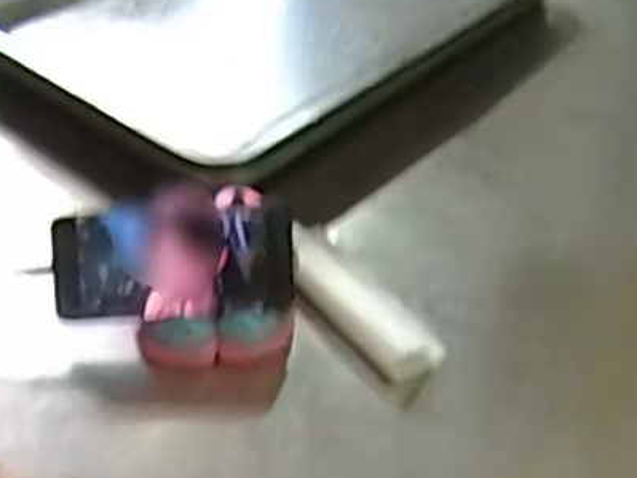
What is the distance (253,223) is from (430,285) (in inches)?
6.21

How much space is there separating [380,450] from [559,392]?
14.1 cm

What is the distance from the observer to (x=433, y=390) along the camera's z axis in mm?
633

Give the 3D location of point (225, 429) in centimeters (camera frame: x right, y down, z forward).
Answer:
(-5.9, 12.1, 60.9)

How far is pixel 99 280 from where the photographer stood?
2.067 ft

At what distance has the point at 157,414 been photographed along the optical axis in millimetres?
614

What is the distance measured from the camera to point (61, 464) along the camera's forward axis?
0.57 m

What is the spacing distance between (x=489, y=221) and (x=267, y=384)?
0.25 metres

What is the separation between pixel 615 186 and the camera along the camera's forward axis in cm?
82.3

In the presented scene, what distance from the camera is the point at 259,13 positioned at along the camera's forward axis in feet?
3.23

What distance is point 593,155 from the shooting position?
33.19 inches

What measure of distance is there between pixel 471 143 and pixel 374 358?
283 millimetres

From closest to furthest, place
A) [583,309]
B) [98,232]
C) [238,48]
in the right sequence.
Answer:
[98,232] → [583,309] → [238,48]

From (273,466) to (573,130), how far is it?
1.470ft

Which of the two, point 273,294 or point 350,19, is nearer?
point 273,294

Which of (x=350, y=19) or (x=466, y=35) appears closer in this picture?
(x=466, y=35)

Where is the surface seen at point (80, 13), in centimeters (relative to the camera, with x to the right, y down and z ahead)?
(-23.3, -22.1, 92.5)

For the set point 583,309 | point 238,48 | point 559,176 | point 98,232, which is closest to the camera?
point 98,232

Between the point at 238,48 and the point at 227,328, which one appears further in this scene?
the point at 238,48

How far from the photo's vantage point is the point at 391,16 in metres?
1.00

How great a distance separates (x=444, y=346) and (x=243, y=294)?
14.6 centimetres

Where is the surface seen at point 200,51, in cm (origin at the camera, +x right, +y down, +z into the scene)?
(-11.7, -18.5, 93.5)

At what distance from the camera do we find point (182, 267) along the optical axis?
2.078ft
